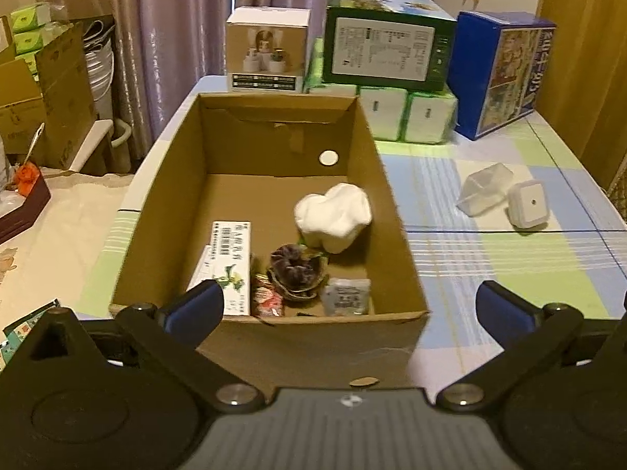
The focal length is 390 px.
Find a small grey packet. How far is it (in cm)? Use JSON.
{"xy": [346, 297], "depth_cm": 37.7}
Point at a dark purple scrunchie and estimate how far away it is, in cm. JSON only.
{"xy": [295, 273], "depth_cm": 37.6}
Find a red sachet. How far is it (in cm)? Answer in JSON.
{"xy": [266, 302], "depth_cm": 36.5}
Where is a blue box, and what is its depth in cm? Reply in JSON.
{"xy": [504, 71], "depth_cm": 65.2}
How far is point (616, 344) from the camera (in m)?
0.065
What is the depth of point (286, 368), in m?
0.262
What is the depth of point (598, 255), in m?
0.490
